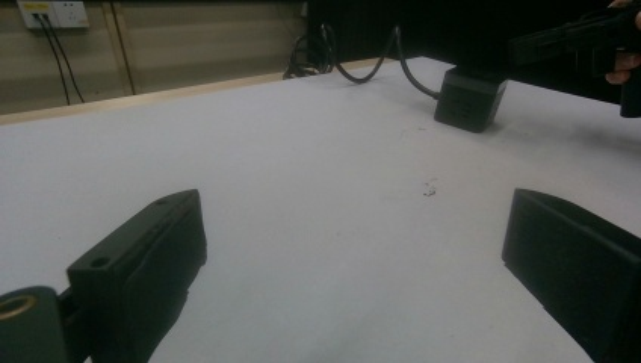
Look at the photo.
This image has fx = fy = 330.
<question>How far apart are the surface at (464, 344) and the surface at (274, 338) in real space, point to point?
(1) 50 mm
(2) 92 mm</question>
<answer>2</answer>
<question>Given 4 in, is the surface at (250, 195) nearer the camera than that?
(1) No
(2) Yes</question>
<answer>1</answer>
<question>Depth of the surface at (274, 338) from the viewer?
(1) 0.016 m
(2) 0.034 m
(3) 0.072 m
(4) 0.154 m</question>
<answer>4</answer>
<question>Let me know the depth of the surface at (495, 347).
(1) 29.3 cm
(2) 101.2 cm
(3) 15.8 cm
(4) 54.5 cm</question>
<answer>3</answer>
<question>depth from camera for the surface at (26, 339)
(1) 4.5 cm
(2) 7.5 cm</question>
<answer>1</answer>
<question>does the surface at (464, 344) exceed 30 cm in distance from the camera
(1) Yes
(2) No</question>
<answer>2</answer>
